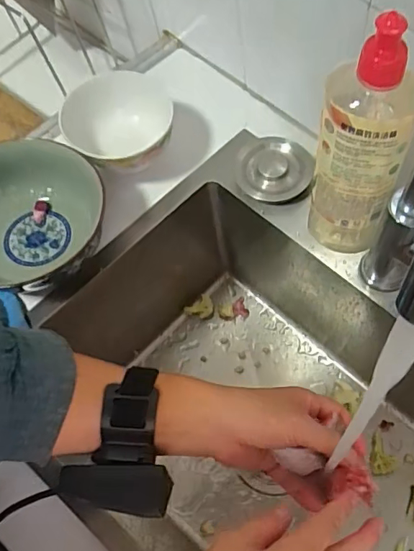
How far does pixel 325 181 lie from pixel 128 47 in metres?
0.48

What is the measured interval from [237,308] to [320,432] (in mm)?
350

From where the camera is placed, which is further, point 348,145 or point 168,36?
point 168,36

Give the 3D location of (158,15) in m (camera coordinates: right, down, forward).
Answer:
(-0.055, -0.335, 0.708)

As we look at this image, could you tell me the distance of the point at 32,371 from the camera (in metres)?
0.33

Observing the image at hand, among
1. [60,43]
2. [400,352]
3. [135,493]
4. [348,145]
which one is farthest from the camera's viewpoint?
[60,43]

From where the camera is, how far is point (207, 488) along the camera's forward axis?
0.58m

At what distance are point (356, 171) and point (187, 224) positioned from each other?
34.9cm

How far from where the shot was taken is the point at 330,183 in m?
0.41

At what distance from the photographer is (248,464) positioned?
0.36 metres

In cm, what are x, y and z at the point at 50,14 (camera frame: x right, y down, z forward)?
(-19.6, -33.7, 73.5)

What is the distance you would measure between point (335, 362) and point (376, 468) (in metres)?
0.15

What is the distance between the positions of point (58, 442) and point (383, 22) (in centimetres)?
33.7

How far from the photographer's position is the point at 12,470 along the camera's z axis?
47.2 centimetres

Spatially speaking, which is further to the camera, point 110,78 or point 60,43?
point 60,43

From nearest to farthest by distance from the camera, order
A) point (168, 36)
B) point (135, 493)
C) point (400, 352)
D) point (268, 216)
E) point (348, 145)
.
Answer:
point (400, 352)
point (135, 493)
point (348, 145)
point (268, 216)
point (168, 36)

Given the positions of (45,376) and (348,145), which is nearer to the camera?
(45,376)

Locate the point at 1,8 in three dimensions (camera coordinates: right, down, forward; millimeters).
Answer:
(-264, -348, 757)

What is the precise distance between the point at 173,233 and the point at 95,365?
373mm

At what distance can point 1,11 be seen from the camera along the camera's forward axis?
758mm

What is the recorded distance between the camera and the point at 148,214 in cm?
53.5

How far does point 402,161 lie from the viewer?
38.1 cm

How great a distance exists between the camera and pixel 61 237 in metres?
0.53
